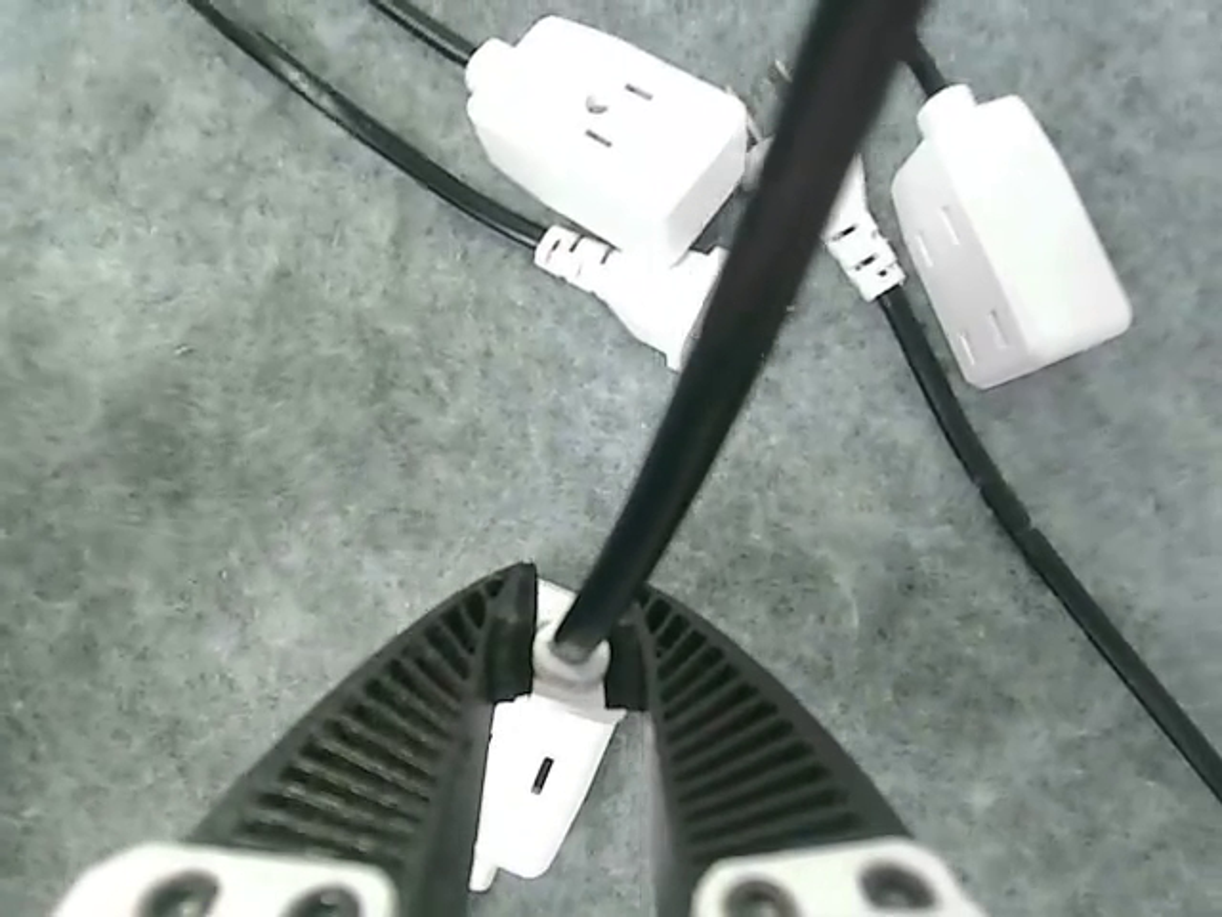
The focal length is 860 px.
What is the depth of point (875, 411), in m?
0.184
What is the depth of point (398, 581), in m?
0.178
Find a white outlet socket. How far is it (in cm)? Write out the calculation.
Location: (602, 125)
Edges: (466, 70), (728, 196)
Apparent size = √((728 − 466)² + (196 − 70)²) = 291 px
Actual size ≈ 5.9 cm
Distance from the camera = focal length × actual size / apparent size = 860 × 5.9 / 291 = 17.4 cm
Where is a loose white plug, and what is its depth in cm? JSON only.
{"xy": [640, 287], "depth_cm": 17.3}
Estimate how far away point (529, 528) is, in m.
0.180
